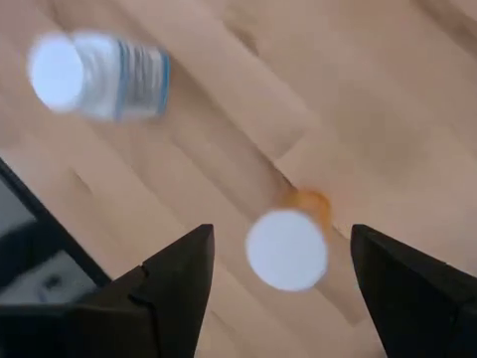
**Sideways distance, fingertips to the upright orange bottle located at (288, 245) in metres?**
0.007 m to the right

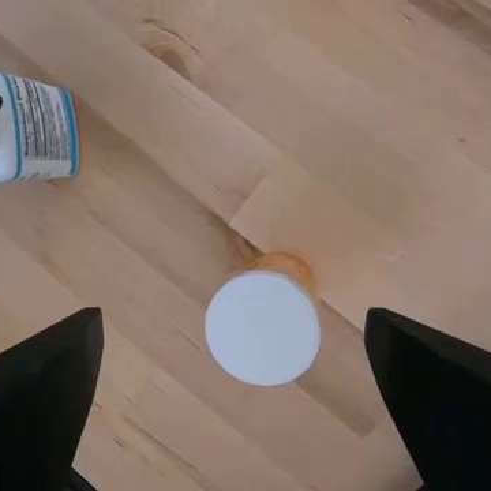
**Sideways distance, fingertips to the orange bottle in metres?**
0.015 m to the right

